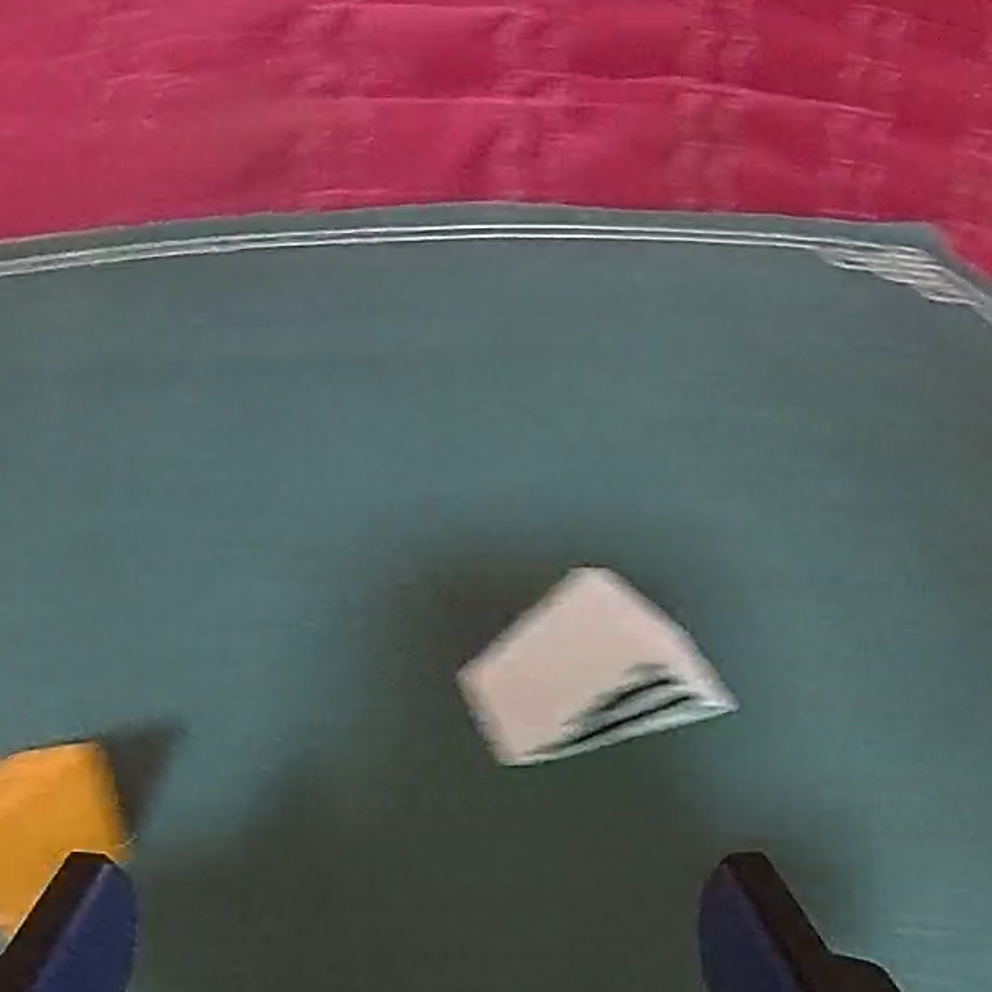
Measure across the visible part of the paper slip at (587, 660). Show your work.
Physical span ≈ 4.0 cm
Edge pixels: (565, 577), (611, 744)
Span in pixels = √((611 - 565)² + (744 - 577)²) = 173 px
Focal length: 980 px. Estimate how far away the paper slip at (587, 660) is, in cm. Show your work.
Distance from the camera = focal length · physical span / span in pixels = 980 · 4.0 / 173 = 22.7 cm
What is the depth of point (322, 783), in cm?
21.1
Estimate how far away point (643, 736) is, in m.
0.225
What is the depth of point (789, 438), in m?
0.328
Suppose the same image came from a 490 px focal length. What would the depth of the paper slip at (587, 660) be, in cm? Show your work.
Distance from the camera = focal length · physical span / span in pixels = 490 · 4.0 / 173 = 11.3 cm
